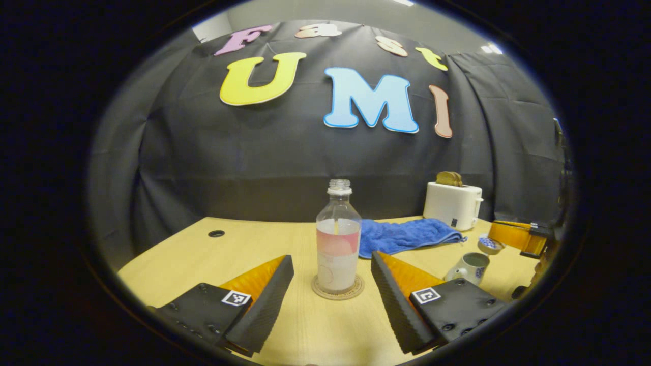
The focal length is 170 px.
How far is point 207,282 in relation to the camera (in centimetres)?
19.3

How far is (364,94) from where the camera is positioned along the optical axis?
0.501 m

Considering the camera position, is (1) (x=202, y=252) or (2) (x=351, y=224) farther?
(1) (x=202, y=252)

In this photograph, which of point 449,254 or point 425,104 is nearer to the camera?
point 449,254

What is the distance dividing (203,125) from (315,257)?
25.79 inches

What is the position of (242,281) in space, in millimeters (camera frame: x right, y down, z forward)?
(-55, 73, 79)

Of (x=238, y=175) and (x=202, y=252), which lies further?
(x=238, y=175)

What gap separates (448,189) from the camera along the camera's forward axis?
442 mm

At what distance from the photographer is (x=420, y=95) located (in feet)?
1.628

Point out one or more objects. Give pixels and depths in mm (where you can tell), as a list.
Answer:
- clear plastic water bottle (338, 239)
- boxy white toaster (452, 204): 421 mm
- round woven coaster (337, 292): 209 mm
- pale wood-grain tabletop (244, 249): 346 mm
- small ceramic teapot (469, 267)
- lid (490, 245)

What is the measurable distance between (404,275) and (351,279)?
0.162 m

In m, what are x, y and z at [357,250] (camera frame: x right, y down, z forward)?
(0.043, 0.103, 0.207)

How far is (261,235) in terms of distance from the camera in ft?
1.408

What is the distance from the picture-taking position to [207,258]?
0.906 feet

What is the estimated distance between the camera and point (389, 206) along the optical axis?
57.5 cm

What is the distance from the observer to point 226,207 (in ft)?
1.708

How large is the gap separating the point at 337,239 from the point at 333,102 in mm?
510

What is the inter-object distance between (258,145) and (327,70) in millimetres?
421
